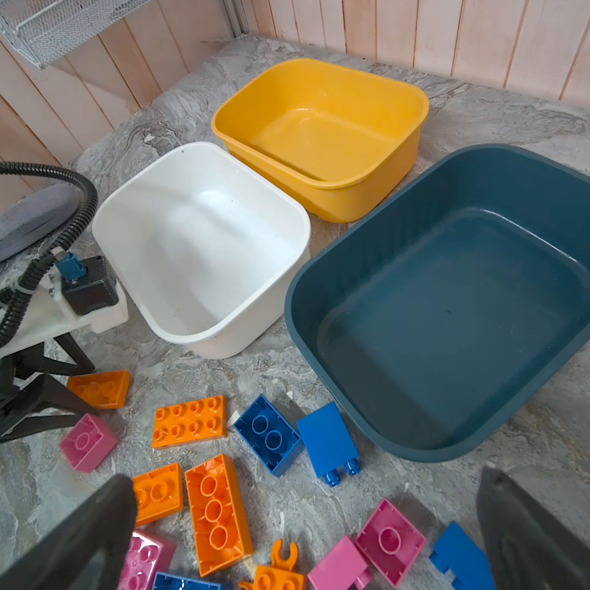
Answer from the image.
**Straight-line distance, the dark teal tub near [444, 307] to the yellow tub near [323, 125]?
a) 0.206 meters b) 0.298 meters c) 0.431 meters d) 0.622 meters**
b)

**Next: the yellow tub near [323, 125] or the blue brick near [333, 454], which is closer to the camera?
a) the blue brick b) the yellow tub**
a)

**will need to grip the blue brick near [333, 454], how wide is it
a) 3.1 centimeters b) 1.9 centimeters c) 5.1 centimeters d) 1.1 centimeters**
a)

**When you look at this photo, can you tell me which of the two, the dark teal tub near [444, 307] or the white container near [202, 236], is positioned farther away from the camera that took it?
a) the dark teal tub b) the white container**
b)

